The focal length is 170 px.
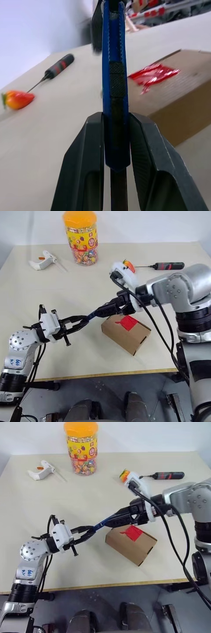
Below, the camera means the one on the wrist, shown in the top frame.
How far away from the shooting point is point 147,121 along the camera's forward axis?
0.081 metres

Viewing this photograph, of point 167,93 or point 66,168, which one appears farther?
point 167,93

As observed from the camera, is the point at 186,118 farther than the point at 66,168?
Yes

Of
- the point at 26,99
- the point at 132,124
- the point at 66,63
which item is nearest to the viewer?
the point at 132,124

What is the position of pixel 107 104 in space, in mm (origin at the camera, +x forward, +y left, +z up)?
(94, -1, 0)

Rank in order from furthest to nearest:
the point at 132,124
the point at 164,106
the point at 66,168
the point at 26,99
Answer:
the point at 26,99
the point at 164,106
the point at 132,124
the point at 66,168

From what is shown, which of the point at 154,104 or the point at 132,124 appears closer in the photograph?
the point at 132,124

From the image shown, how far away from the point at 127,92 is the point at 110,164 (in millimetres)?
40

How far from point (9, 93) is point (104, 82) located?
418 mm

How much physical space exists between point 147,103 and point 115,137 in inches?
3.61

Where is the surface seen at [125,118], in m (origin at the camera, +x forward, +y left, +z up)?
(0.092, -0.011, -0.007)

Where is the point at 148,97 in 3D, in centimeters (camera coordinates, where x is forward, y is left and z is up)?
(17.9, -4.5, 0.8)

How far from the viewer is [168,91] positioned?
0.573ft

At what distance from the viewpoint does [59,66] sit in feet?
1.935

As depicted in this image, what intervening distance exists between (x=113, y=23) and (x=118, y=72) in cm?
3.9

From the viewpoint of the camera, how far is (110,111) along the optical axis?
0.092 metres

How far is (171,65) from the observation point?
22.3 cm

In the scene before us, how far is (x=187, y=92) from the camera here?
16.1 centimetres

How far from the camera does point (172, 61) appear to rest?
23.3 centimetres

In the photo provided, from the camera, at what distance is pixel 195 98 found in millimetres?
165

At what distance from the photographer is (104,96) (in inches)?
3.89

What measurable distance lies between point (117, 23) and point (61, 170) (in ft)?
0.320

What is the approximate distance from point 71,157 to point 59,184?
0.035 feet
